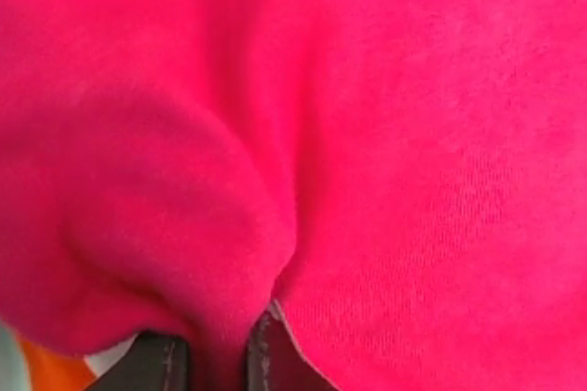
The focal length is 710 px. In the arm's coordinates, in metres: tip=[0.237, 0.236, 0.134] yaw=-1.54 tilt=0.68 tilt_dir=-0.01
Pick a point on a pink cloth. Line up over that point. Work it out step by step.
Pink cloth: at (417, 66)
Going straight down, the gripper lands at: (219, 318)
Offset right in the picture ≈ 0.038 m
Offset up in the picture ≈ 0.052 m
Picture right, in the arm's axes = (cos(yaw), sin(yaw)) = (cos(-1.54), sin(-1.54)) = (0.031, -1.000)
Picture up, in the arm's axes = (-sin(yaw), cos(yaw)) = (1.000, 0.031)
Move = offset right × picture right + offset up × picture up = 0.038 × (0.031, -1.000) + 0.052 × (1.000, 0.031) = (0.053, -0.036) m
Goal = tip + move = (0.237, 0.236) + (0.053, -0.036) = (0.290, 0.200) m
Length of the move = √(0.053² + (-0.036)²) = 0.064 m
Lined up to begin with (within 0.02 m)? 0.064 ≥ 0.02, so no
